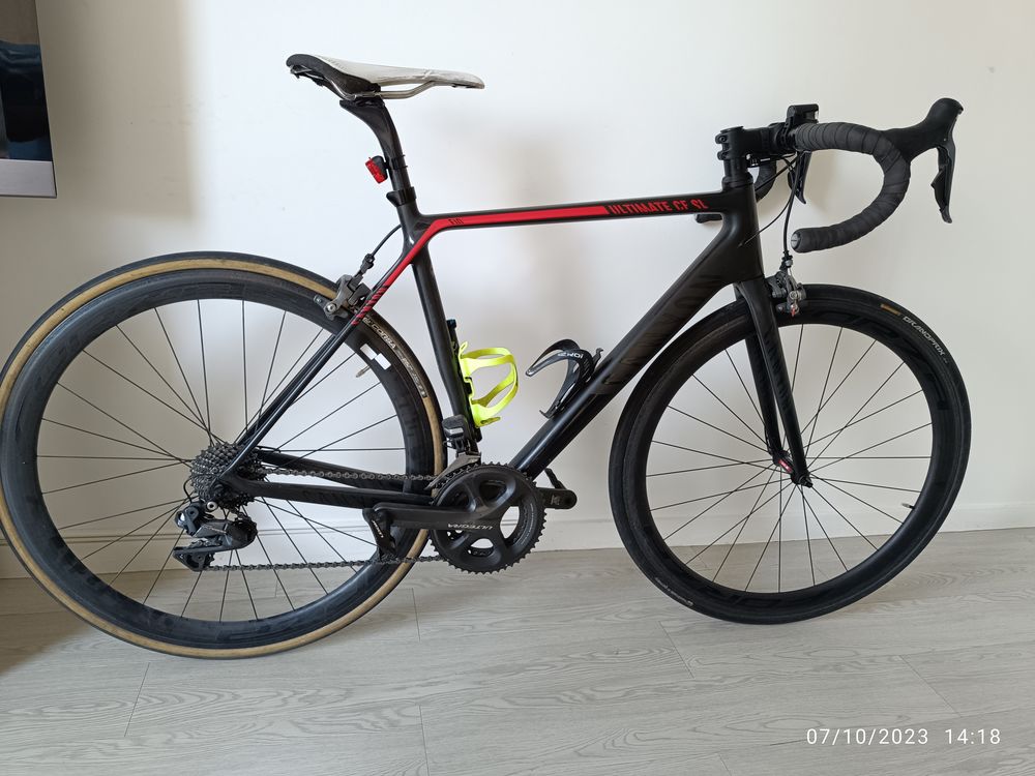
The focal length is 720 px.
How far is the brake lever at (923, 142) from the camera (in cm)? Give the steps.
Opposite edges: (887, 129), (951, 222)
Actual size ≈ 14.8 cm
Size in pixels = √((951 − 887)² + (222 − 129)²) = 113 px
Depth = focal length × actual size ÷ size in pixels = 720 × 14.8 ÷ 113 = 94.3 cm
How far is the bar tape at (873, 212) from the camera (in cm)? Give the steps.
Opposite edges: (842, 122), (842, 246)
Actual size ≈ 17.5 cm
Size in pixels = 246 − 122 = 124 px
Depth = focal length × actual size ÷ size in pixels = 720 × 17.5 ÷ 124 = 101.6 cm
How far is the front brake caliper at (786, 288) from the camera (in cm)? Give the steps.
Opposite edges: (781, 267), (796, 315)
Actual size ≈ 8.5 cm
Size in pixels = √((796 − 781)² + (315 − 267)²) = 50 px
Depth = focal length × actual size ÷ size in pixels = 720 × 8.5 ÷ 50 = 122.4 cm
